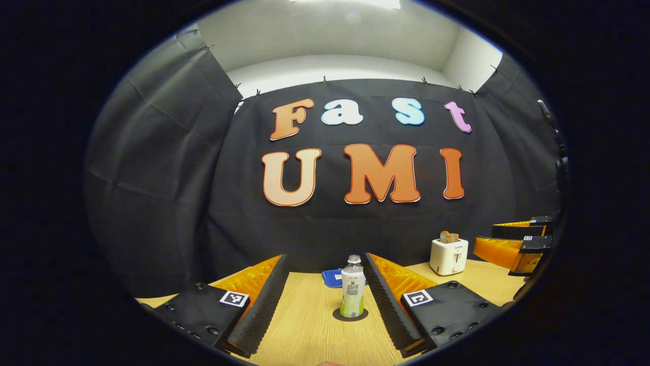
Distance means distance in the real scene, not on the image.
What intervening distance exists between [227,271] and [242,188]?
0.503 m

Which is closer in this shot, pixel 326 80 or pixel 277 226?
pixel 277 226

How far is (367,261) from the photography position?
0.135m

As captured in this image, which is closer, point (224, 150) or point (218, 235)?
point (218, 235)

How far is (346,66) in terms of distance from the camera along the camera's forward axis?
1.061 m

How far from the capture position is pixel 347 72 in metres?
1.041

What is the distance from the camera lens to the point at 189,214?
1.746 feet

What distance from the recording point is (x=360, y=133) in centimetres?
74.3

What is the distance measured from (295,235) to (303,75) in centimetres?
135.9

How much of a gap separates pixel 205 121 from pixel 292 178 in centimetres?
65.4

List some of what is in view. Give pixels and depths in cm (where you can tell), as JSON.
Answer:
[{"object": "dark round coaster", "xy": [337, 315]}, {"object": "wooden table", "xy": [304, 330]}, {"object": "clear water bottle", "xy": [352, 287]}, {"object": "white toaster", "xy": [448, 254], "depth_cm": 41.9}]

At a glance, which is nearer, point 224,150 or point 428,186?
point 428,186

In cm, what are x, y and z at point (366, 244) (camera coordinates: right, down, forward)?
(17.9, 28.0, 63.4)

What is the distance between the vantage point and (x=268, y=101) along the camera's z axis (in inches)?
37.75

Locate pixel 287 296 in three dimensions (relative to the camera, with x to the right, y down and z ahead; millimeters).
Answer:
(-119, 404, 399)

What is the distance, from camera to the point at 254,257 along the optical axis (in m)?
0.656

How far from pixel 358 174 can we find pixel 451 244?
51.1 cm

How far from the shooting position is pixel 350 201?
0.654m
